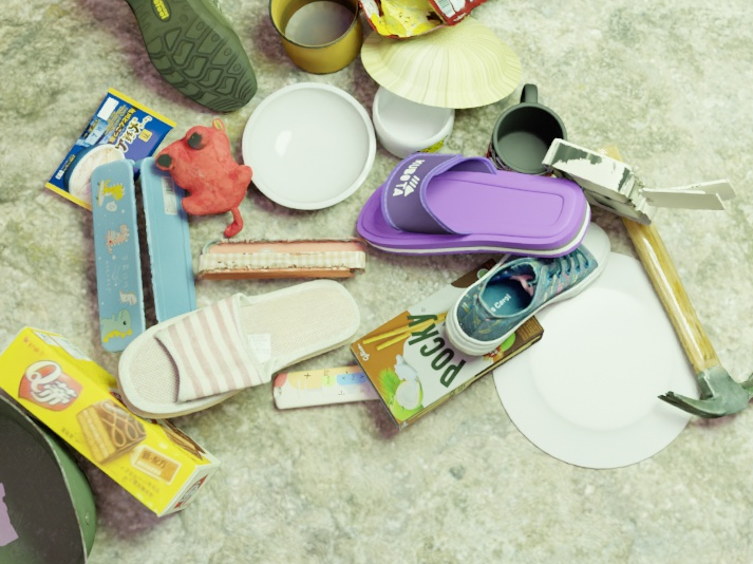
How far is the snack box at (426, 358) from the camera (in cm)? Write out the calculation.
Opposite edges: (389, 414), (537, 320)
Real span across the view ≈ 19.1 cm
Span in the image = √((537 − 389)² + (414 − 320)²) = 175 px
Focal length ≈ 970 px
Distance = focal length × real span / span in the image = 970 × 19.1 / 175 = 105.9 cm
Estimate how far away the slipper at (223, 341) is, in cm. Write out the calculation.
Opposite edges: (120, 387), (356, 301)
Real span across the view ≈ 26.1 cm
Span in the image = √((356 − 120)² + (387 − 301)²) = 251 px
Distance = focal length × real span / span in the image = 970 × 26.1 / 251 = 100.9 cm
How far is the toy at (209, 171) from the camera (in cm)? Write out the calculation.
Opposite edges: (180, 138), (240, 231)
Real span across the view ≈ 12.5 cm
Span in the image = √((240 − 180)² + (231 − 138)²) = 111 px
Distance = focal length × real span / span in the image = 970 × 12.5 / 111 = 109.2 cm
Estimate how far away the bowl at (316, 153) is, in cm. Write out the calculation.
Opposite edges: (241, 146), (376, 146)
Real span across the view ≈ 15.4 cm
Span in the image = 376 − 241 = 135 px
Distance = focal length × real span / span in the image = 970 × 15.4 / 135 = 110.7 cm
